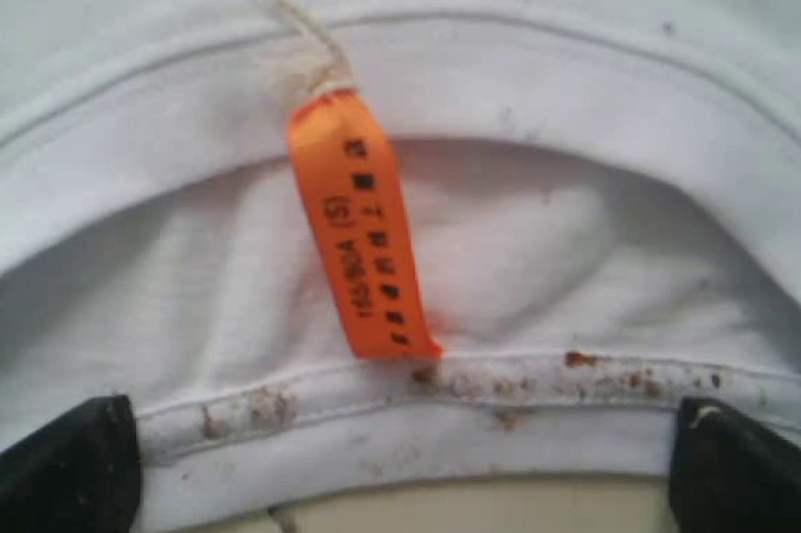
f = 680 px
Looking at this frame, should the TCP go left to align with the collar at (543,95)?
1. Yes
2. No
2
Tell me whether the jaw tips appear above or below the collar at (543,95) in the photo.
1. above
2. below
2
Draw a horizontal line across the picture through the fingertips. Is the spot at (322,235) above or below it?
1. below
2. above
2
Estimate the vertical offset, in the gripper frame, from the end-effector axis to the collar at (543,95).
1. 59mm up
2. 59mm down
1
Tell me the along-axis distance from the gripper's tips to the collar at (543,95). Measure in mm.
10mm.
